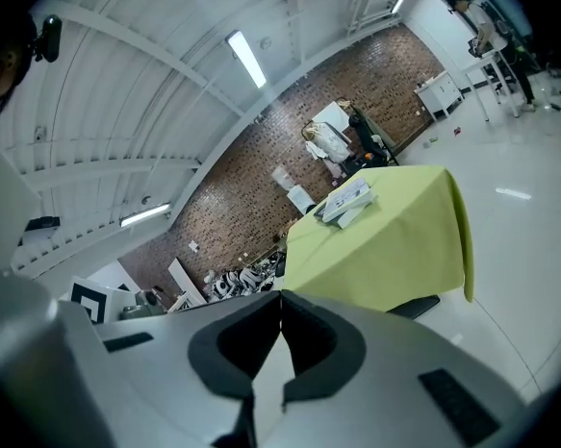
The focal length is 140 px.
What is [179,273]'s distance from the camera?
4.270 meters

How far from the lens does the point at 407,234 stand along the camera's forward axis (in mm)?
307

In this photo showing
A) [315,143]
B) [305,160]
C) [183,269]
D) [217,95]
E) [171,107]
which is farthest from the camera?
[183,269]

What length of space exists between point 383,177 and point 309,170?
8.142 feet

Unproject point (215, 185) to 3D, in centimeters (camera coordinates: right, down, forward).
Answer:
(-153.9, -91.7, 318.5)

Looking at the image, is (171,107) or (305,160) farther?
(305,160)

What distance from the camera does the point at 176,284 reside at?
183.94 inches

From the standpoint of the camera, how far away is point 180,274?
426.8 centimetres

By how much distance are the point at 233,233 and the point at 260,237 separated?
2.320 ft

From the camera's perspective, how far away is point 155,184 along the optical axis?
2495 mm

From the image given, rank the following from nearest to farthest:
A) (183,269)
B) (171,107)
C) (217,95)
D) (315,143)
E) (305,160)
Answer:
(171,107)
(217,95)
(315,143)
(305,160)
(183,269)

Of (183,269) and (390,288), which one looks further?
(183,269)

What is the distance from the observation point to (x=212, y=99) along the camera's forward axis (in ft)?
6.164

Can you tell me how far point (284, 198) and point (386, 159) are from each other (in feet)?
6.626

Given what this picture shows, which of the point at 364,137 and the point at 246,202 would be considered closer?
the point at 364,137

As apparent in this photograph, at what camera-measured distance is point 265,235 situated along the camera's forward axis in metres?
3.422

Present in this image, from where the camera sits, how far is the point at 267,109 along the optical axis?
2525mm

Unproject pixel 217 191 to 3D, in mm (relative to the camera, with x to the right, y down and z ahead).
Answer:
(-1476, -761, 3228)

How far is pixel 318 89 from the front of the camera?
225.6 centimetres

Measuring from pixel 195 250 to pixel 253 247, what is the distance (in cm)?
188.1

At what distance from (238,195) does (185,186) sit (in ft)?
5.123

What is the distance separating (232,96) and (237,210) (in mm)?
2373

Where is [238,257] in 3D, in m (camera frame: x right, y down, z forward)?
(-1.131, 0.891, 3.751)
